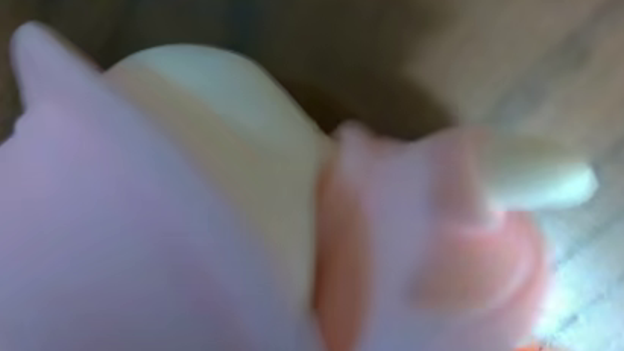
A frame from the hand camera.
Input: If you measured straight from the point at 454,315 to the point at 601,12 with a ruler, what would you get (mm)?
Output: 63 mm
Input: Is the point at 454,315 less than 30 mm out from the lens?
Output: no
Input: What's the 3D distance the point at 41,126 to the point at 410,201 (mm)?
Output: 66 mm
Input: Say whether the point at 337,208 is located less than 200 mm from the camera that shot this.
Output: yes
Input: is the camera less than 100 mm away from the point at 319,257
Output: yes
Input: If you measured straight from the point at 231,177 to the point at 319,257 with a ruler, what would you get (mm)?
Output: 20 mm
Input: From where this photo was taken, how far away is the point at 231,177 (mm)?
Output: 83 mm
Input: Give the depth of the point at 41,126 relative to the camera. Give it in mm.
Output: 90 mm
